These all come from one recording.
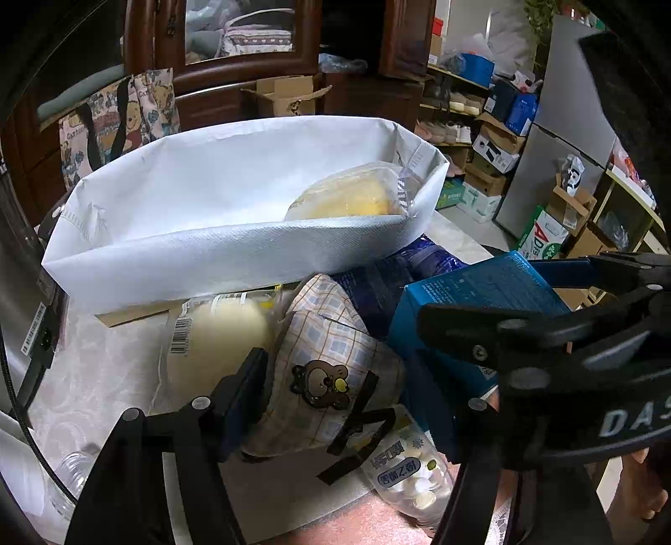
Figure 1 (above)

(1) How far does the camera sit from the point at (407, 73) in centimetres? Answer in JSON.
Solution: {"value_cm": 49.0}
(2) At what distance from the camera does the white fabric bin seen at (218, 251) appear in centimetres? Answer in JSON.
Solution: {"value_cm": 12.7}
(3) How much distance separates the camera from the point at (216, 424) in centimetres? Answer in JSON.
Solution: {"value_cm": 6.5}
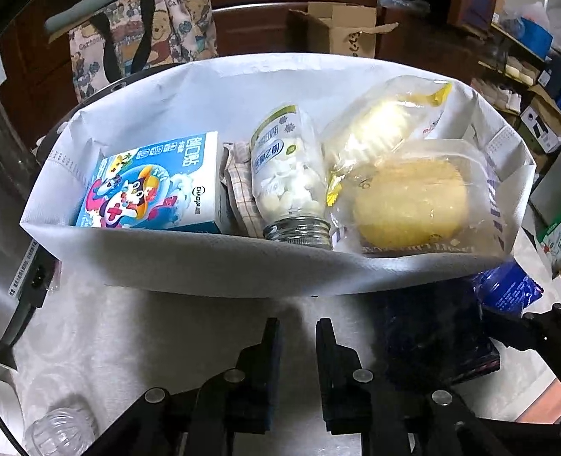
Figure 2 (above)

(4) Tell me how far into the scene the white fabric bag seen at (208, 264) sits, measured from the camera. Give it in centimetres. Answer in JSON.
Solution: {"value_cm": 9.7}
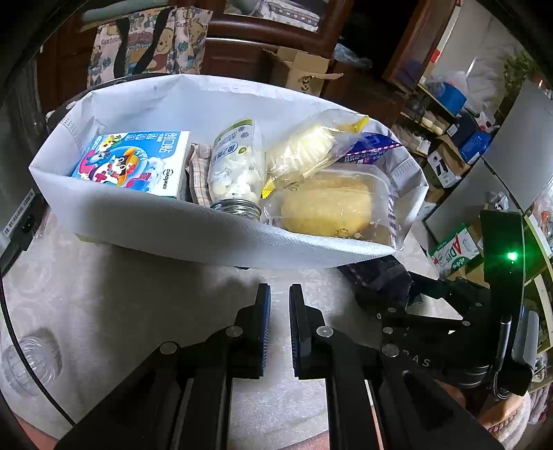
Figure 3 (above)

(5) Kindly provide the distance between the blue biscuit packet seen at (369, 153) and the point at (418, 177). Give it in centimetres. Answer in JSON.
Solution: {"value_cm": 5.8}
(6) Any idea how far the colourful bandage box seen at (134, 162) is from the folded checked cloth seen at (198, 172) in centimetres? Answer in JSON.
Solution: {"value_cm": 5.2}
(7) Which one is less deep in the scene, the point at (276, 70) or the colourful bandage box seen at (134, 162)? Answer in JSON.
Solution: {"value": "colourful bandage box seen at (134, 162)"}
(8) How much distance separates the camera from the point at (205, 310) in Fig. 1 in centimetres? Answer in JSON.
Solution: {"value_cm": 14.9}
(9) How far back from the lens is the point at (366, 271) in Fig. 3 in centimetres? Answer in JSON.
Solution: {"value_cm": 18.4}
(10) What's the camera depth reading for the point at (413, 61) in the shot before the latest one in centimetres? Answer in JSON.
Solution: {"value_cm": 49.8}
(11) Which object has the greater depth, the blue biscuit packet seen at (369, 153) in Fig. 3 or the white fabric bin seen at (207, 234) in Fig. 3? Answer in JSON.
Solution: {"value": "blue biscuit packet"}
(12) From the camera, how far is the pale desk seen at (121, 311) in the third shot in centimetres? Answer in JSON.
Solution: {"value_cm": 11.8}
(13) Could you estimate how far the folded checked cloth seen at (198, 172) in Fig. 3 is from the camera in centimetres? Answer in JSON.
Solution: {"value_cm": 14.3}
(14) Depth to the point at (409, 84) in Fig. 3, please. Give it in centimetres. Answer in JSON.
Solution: {"value_cm": 48.7}
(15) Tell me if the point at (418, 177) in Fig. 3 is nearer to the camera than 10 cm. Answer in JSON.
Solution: {"value": false}
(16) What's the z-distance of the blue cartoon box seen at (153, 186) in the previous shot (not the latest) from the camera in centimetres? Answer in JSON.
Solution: {"value_cm": 14.1}
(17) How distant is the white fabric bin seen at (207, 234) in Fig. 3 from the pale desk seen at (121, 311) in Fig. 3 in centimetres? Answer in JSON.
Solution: {"value_cm": 10.0}
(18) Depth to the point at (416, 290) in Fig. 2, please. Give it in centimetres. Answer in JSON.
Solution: {"value_cm": 13.8}
